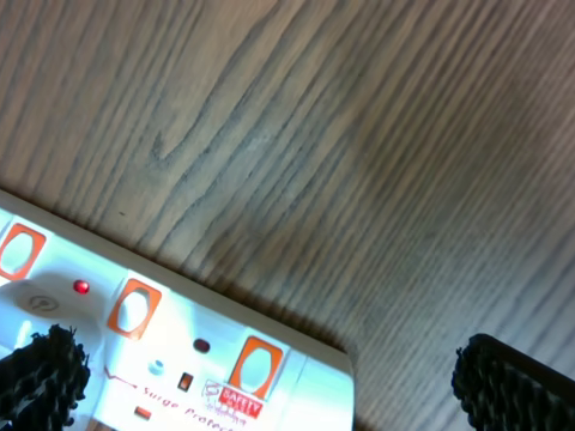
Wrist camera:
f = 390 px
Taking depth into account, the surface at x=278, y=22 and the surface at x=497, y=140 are 4.0 inches apart.
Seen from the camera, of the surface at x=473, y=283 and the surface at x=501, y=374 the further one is the surface at x=473, y=283.
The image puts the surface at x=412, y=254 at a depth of 6.6 inches.
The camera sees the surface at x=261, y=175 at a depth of 6.6 inches.
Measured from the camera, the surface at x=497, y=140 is 6.2 inches away.
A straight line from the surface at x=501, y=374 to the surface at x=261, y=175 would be 4.5 inches long.
